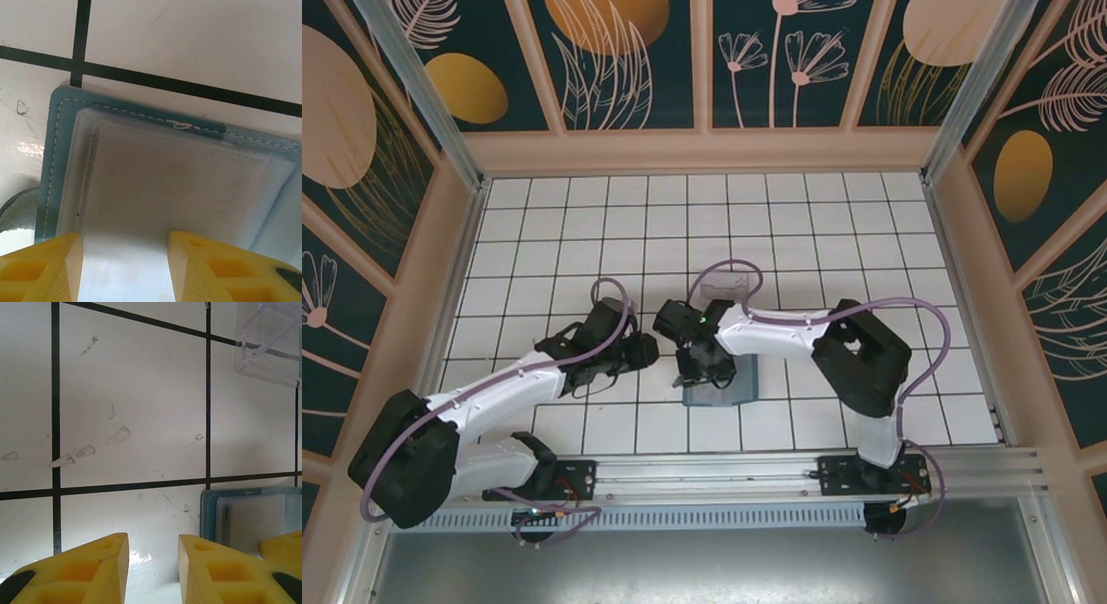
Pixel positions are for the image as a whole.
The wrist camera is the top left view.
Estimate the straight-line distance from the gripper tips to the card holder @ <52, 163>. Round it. The gap is 0.04 metres.
